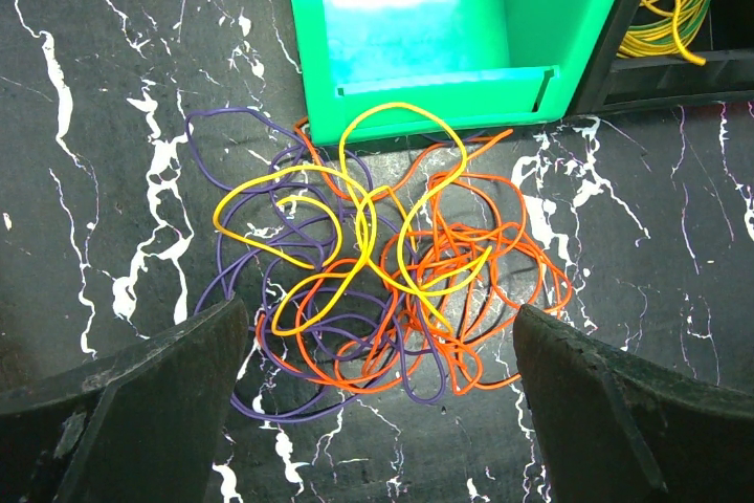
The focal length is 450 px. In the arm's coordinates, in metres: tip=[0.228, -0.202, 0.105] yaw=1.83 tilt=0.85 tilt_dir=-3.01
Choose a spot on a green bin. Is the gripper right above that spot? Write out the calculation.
Green bin: at (482, 60)
Spot straight below the gripper: (357, 288)
Offset right in the image ≈ 0.066 m
Offset up in the image ≈ 0.117 m
Image right, in the arm's axes = (cos(yaw), sin(yaw)) = (cos(1.83), sin(1.83)) = (-0.256, 0.967)
Image up, in the arm's axes = (-sin(yaw), cos(yaw)) = (-0.967, -0.256)
Move = offset right × image right + offset up × image up = 0.066 × (-0.256, 0.967) + 0.117 × (-0.967, -0.256) = (-0.130, 0.034) m
Goal = tip + move = (0.228, -0.202) + (-0.130, 0.034) = (0.098, -0.168) m
Length of the move = √((-0.130)² + 0.034²) = 0.134 m
Lined up (within 0.02 m)? 0.134 ≥ 0.02, so no
